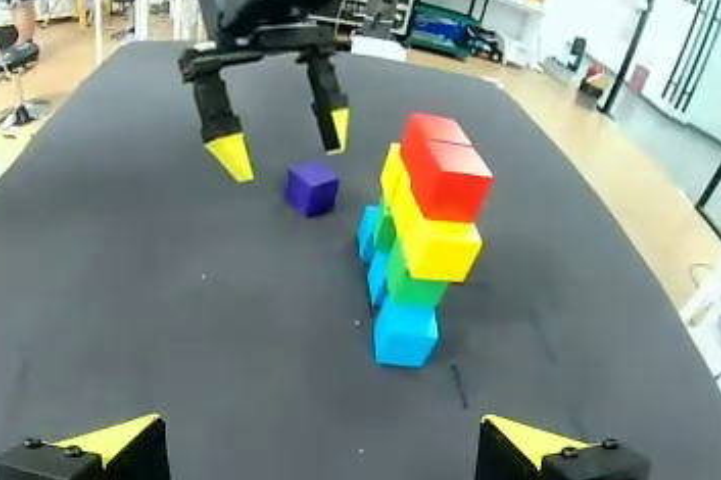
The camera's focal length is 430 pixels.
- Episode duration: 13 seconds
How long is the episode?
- The episode lasts 13 seconds.
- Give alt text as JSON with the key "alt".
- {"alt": "Robot grippers around a dark table with stacked colourful blocks and a lone purple cube"}
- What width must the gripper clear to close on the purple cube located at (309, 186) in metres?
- About 0.043 m across.
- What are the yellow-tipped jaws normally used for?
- Gripping and moving objects
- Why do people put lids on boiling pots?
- A lid traps heat, so the water boils faster and uses less energy.
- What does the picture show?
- A robot gripper with yellow tips hangs over a dark table holding a stack of colourful blocks and a separate purple cube.
